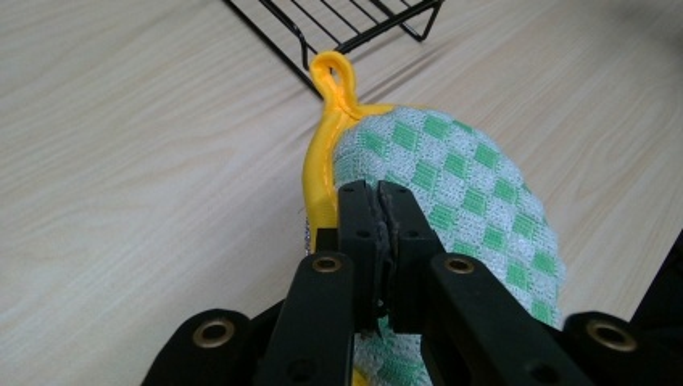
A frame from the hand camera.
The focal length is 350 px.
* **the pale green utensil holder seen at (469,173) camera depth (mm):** Can't see any pale green utensil holder.
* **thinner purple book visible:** No.
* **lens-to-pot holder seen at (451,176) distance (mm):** 151
